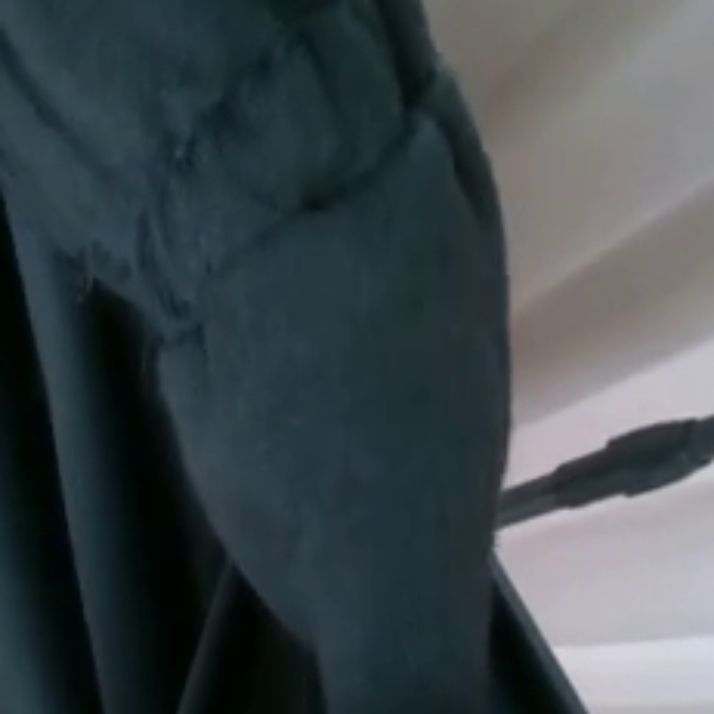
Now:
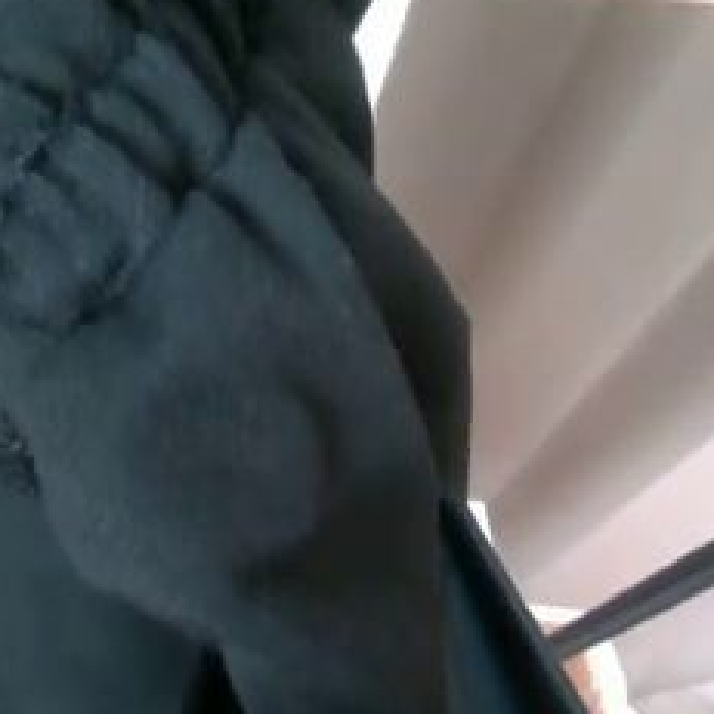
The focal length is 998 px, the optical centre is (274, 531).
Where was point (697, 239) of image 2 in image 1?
[594, 235]
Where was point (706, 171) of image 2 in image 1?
[623, 172]
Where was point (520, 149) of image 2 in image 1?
[467, 101]
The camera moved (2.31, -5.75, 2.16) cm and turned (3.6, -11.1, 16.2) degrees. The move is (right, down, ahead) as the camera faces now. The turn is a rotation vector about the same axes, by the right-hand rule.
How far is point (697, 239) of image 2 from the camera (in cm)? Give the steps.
Same point in image 1: (594, 235)
Lens distortion: small
With the camera's turn undone = (594, 235) rotated by (-3.6, 11.1, -16.2) degrees = (717, 172)
Parallax in y = 172 − 239 = -67 px
Pixels from centre = 172 − 531 = -359 px
Depth = (focal length × move down − pixels from centre × move ahead) / parallax = (998 × (-5.75) − (-359) × 2.16) / (-67) = (-5738.5 − (-775.44)) / (-67) = -4963.06 / (-67) = 74.1 cm
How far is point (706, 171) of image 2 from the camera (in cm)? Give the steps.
Same point in image 1: (623, 172)
Lens distortion: small
With the camera's turn undone = (623, 172) rotated by (-3.6, 11.1, -16.2) degrees = (727, 100)
Parallax in y = 100 − 171 = -71 px
Pixels from centre = 100 − 531 = -431 px
Depth = (focal length × move down − pixels from centre × move ahead) / parallax = (998 × (-5.75) − (-431) × 2.16) / (-71) = (-5738.5 − (-930.96)) / (-71) = -4807.54 / (-71) = 67.7 cm
